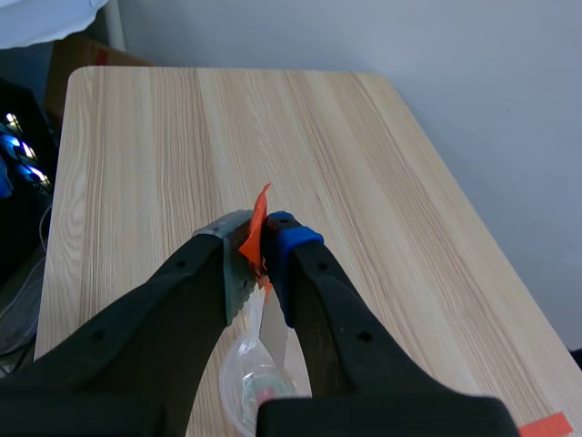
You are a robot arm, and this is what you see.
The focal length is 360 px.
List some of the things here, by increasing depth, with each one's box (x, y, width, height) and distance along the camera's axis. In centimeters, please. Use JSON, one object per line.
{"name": "white plastic object", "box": [219, 290, 77, 147], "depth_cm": 36.5}
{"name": "red tape", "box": [95, 49, 14, 17], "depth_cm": 83.7}
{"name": "cardboard box", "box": [44, 35, 109, 102], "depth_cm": 84.4}

